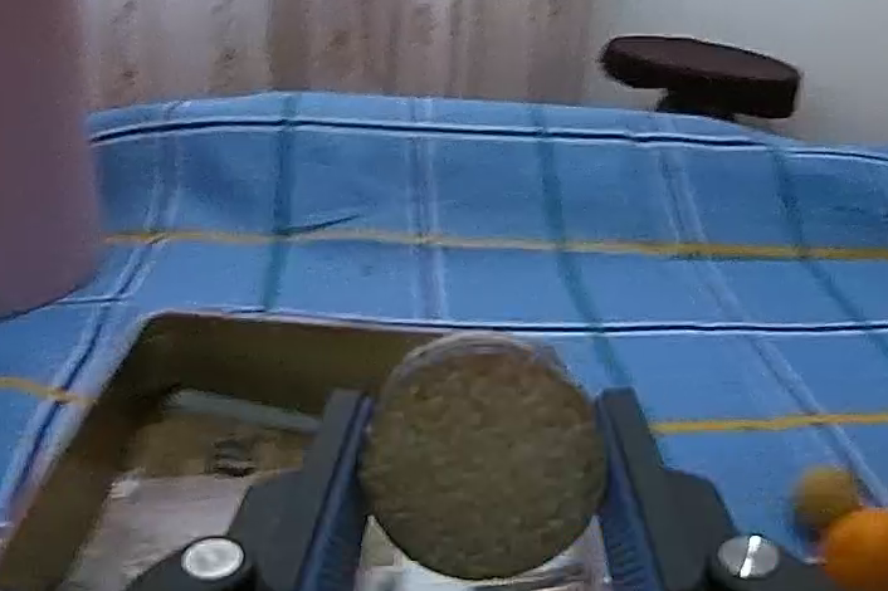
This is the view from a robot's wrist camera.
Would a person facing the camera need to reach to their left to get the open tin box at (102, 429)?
no

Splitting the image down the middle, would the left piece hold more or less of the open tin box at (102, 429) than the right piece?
more

